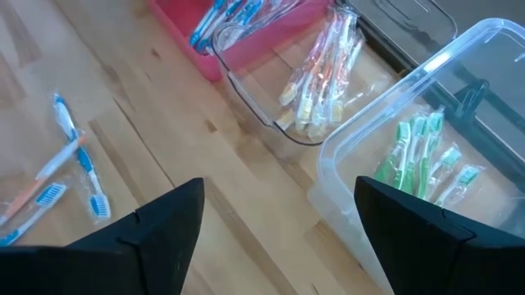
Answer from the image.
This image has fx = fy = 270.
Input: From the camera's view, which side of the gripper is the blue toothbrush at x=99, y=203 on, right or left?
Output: left
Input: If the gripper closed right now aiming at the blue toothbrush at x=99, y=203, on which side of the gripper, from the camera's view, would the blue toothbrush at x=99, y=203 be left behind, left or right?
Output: left
